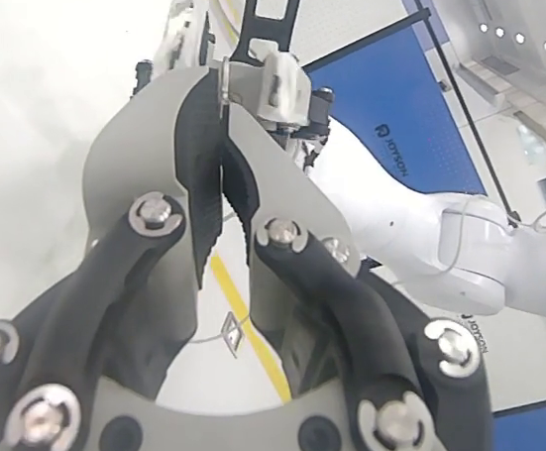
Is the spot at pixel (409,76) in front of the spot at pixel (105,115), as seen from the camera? no
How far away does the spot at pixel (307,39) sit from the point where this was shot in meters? 2.98 metres
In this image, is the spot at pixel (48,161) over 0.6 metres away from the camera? no
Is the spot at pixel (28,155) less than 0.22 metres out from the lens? no
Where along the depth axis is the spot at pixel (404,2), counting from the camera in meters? 2.78 metres
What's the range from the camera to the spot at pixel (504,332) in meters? 3.97 metres
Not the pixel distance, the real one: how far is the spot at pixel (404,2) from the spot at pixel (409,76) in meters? 0.47 metres
